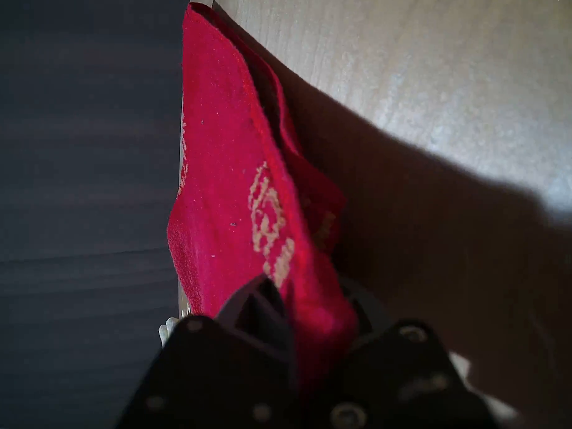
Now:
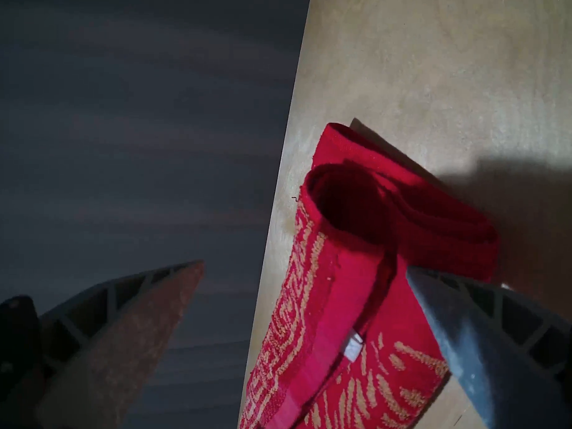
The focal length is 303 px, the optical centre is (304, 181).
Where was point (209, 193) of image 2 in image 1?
[158, 106]
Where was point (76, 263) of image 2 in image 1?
[45, 174]
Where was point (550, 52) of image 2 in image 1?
out of view
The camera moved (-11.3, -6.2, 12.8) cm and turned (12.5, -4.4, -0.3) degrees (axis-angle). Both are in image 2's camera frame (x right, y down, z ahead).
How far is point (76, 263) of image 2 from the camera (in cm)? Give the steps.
Same point in image 1: (45, 174)
Lens distortion: too large to triangulate
Depth ≈ 76.4 cm
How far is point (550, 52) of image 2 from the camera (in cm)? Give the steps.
Same point in image 1: out of view, so can't triangulate
Depth ≈ 10.0 cm
